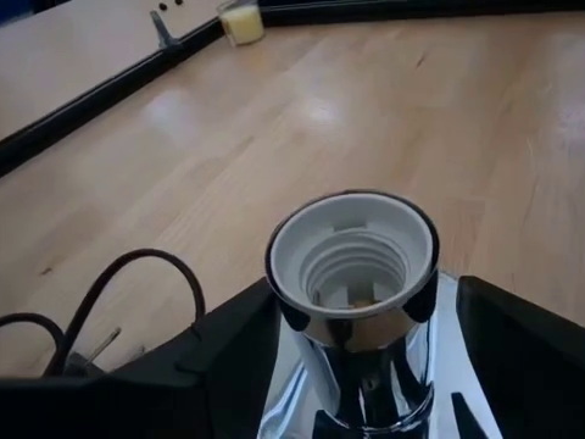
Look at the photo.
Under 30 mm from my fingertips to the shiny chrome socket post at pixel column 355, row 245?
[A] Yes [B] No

A

